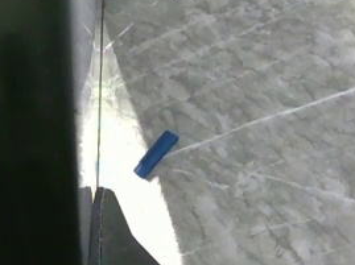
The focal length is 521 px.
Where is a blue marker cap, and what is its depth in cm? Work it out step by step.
Pixel: (156, 153)
Edge pixels: (138, 175), (173, 133)
Size in pixels = √((173 - 138)² + (175 - 133)²) = 55 px
Actual size ≈ 4.1 cm
Depth = focal length · actual size / size in pixels = 521 · 4.1 / 55 = 38.8 cm
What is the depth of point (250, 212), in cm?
34.2
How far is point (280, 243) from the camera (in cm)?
32.4
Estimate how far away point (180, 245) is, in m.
0.361
